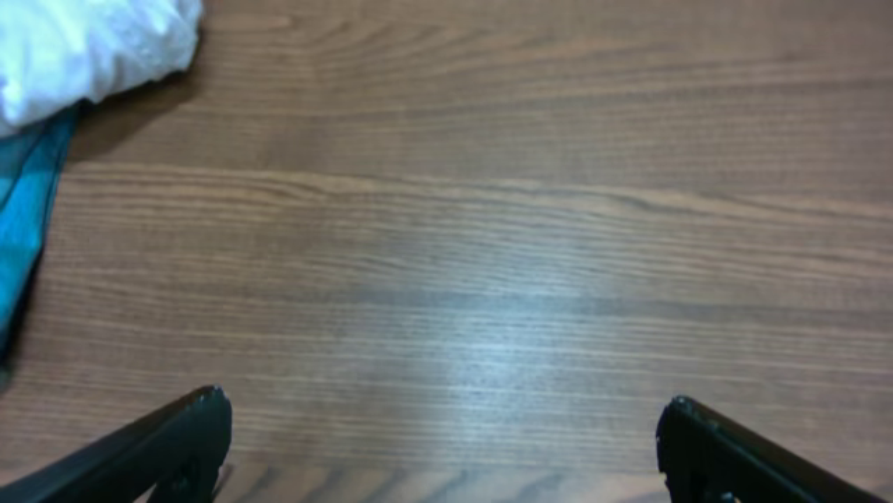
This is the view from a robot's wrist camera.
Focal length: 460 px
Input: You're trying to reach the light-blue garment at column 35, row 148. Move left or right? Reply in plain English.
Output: Compared with the jaws, the light-blue garment at column 35, row 148 is off to the left.
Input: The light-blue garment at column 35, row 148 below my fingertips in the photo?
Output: No.
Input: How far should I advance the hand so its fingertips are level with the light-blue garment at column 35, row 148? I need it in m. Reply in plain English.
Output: Along where the gripper points, the separation between its tips and the light-blue garment at column 35, row 148 is 0.179m.
